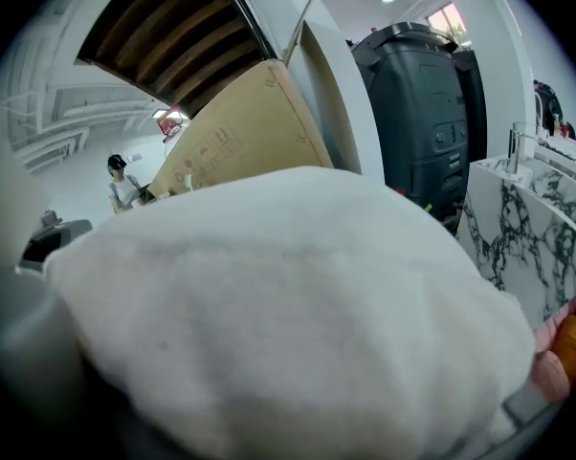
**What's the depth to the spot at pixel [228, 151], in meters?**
Close to 0.279 meters.

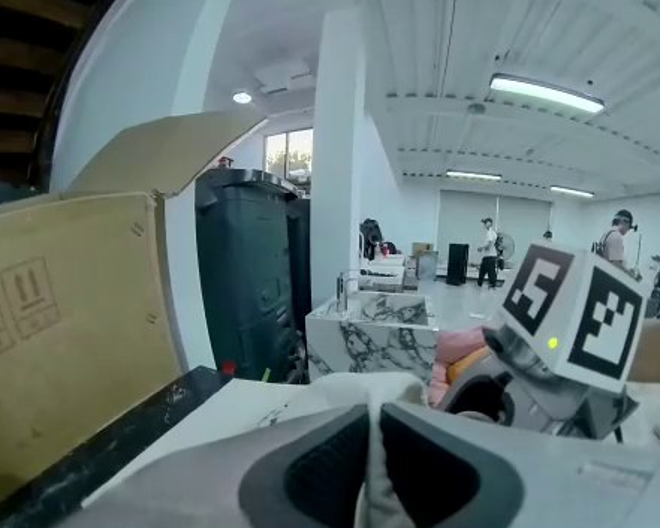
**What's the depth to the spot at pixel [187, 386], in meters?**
Close to 0.307 meters.

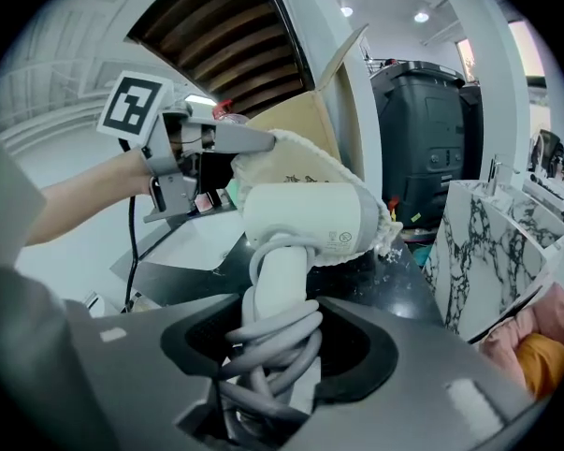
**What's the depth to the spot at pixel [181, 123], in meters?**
Close to 0.095 meters.

